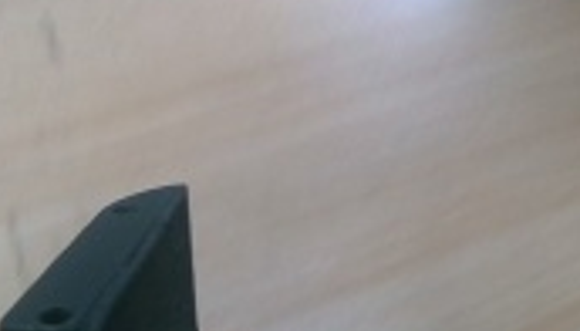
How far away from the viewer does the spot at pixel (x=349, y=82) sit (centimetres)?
Looks like 21.7 cm.
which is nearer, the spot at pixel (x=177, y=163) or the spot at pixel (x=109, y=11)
Closer: the spot at pixel (x=177, y=163)
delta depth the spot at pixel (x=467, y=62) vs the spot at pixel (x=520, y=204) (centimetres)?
It's 3.3 cm deeper.
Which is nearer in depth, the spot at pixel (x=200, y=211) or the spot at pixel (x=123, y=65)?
The spot at pixel (x=200, y=211) is nearer.
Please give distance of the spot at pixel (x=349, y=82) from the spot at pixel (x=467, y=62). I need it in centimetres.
Just about 3.8 cm.
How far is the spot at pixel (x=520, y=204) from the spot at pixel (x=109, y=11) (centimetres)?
roughly 13.9 cm
